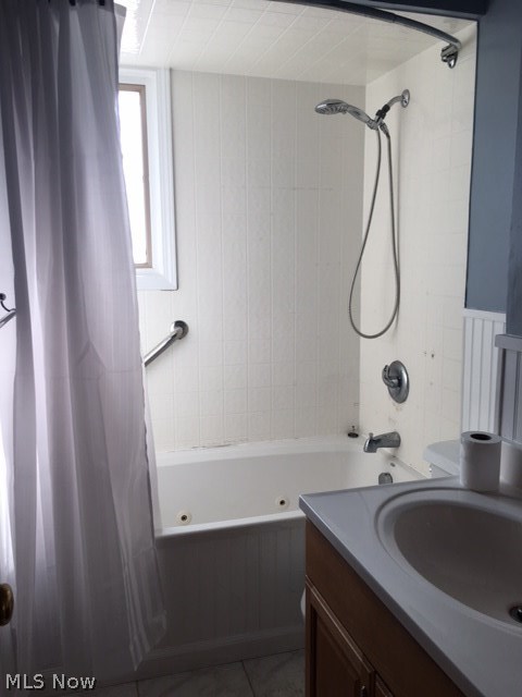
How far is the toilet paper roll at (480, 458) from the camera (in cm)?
126.4
